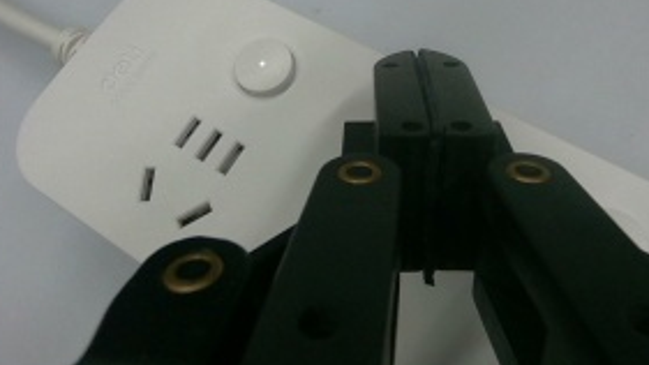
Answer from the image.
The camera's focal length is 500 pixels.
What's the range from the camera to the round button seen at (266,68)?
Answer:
About 11.9 centimetres.
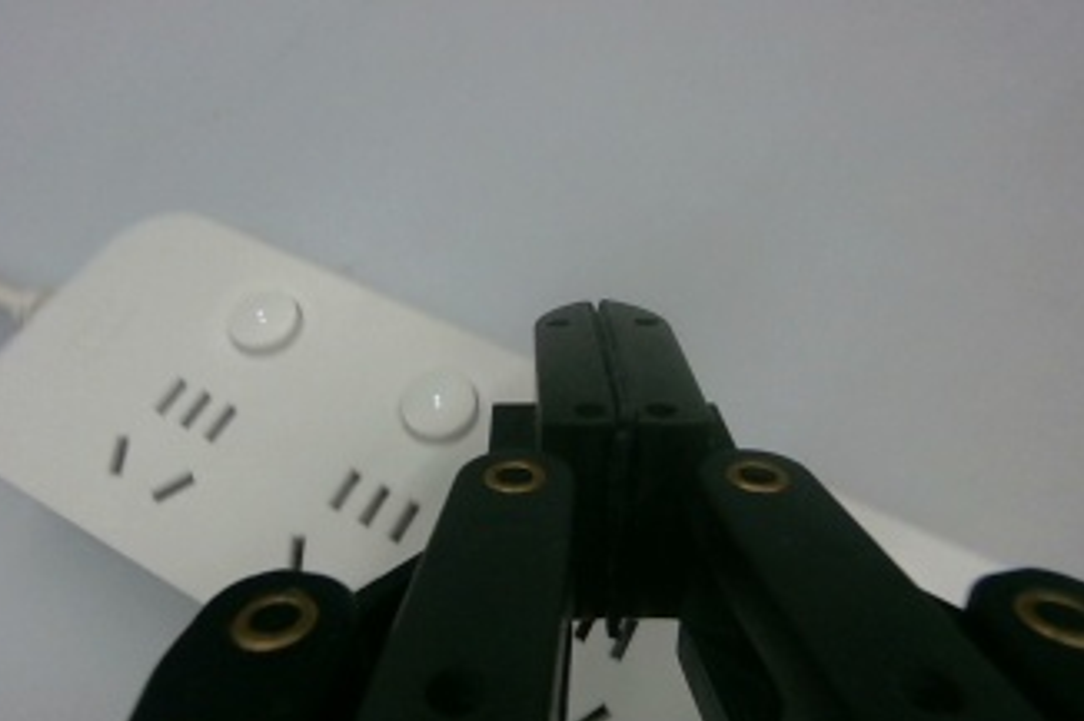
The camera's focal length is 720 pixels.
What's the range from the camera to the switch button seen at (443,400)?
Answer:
About 13.7 centimetres.
